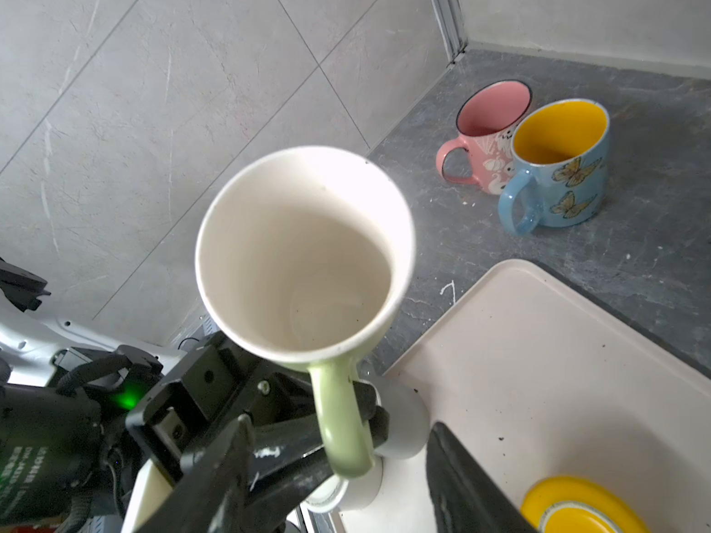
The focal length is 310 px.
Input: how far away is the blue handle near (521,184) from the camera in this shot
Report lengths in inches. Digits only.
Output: 13.1
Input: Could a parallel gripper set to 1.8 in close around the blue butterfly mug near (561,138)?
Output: Nope
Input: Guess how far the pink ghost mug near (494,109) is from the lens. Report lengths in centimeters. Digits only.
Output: 41.4
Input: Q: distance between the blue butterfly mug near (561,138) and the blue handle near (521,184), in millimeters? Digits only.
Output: 90
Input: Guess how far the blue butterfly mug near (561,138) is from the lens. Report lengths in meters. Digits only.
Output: 0.360
